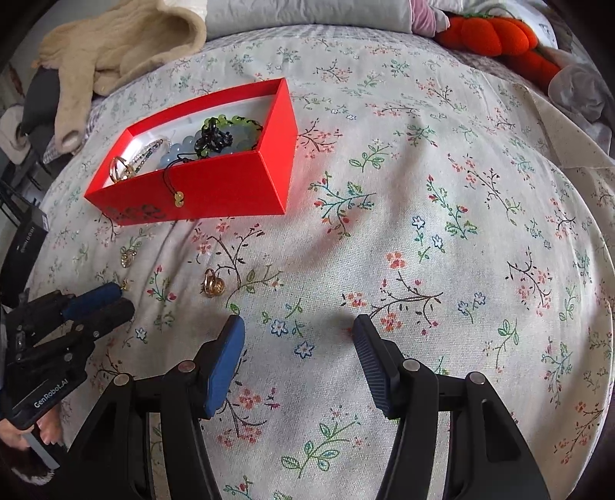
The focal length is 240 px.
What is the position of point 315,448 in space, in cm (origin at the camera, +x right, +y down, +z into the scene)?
(0.7, 9.4, 9.1)

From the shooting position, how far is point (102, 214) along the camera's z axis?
7.59 inches

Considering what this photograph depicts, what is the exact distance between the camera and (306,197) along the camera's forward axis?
0.16m

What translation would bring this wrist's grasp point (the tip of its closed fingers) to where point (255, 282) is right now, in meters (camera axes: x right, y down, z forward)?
(-0.027, -0.024, 0.005)

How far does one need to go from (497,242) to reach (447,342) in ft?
0.28

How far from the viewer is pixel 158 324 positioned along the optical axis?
0.14 m

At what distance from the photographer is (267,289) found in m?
0.13

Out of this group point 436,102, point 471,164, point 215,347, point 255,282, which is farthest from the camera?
point 436,102

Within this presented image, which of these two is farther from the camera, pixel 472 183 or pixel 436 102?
pixel 436 102

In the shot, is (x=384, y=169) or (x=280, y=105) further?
(x=384, y=169)

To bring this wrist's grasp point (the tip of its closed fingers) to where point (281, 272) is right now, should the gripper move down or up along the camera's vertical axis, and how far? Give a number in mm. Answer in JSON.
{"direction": "up", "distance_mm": 30}

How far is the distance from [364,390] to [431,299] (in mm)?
63

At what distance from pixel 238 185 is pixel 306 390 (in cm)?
11.8

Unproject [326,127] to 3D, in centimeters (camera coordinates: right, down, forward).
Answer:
(2.3, -11.8, 18.6)

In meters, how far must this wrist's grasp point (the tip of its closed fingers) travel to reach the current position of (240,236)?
0.07

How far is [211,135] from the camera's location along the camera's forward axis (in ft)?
0.42

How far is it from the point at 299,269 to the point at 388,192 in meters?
0.08

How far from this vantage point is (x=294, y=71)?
28.2 cm

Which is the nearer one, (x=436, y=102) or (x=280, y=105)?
(x=280, y=105)

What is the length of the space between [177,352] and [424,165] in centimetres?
21.7

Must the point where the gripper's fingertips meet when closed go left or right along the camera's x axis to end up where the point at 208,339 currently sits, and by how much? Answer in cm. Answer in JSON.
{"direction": "left", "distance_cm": 5.4}

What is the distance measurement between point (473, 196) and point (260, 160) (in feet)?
0.51

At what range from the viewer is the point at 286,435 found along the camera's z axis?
0.10 m

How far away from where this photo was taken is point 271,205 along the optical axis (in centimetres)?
14.7

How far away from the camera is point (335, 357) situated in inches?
4.47

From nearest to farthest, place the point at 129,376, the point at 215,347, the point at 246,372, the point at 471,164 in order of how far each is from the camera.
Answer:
the point at 129,376 < the point at 215,347 < the point at 246,372 < the point at 471,164

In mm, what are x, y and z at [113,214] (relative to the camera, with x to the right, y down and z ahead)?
(-176, -43, 169)
